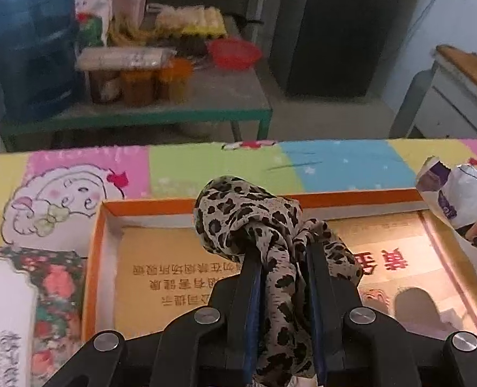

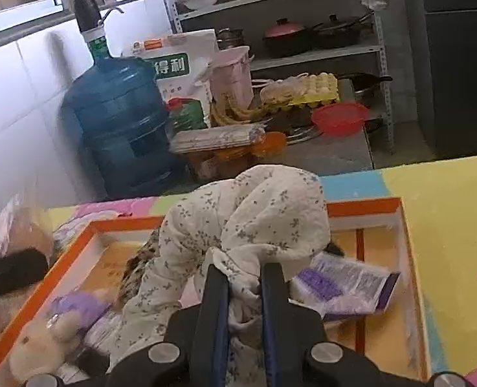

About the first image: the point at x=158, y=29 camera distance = 1100 mm
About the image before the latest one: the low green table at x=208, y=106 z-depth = 863 mm
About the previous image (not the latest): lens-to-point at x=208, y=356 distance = 72 mm
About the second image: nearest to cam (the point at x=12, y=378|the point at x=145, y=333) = the point at x=145, y=333
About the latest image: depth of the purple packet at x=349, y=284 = 248 mm
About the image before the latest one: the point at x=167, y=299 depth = 201 mm
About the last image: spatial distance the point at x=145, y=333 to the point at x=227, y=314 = 33 mm
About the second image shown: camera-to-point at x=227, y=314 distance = 98 mm
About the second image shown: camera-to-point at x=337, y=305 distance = 224 mm
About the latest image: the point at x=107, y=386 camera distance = 66 mm
